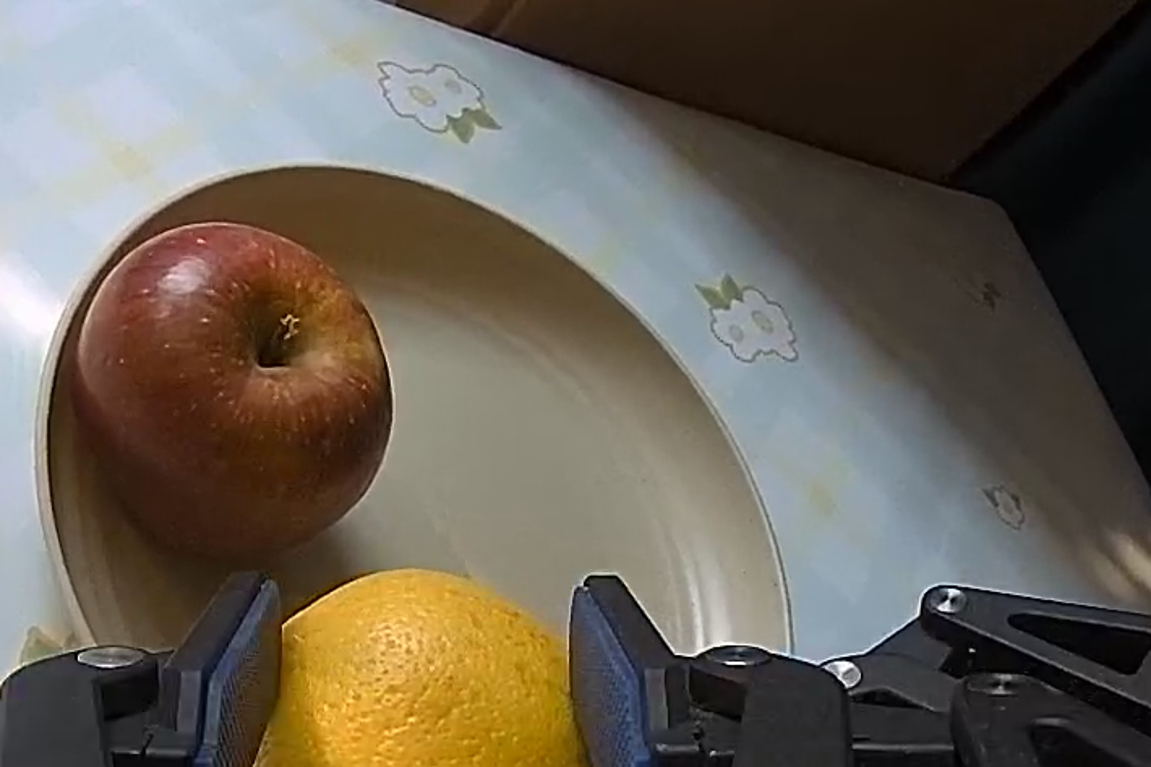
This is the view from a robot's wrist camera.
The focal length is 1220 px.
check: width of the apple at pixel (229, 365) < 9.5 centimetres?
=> Yes
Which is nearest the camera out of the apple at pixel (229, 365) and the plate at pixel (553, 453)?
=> The apple
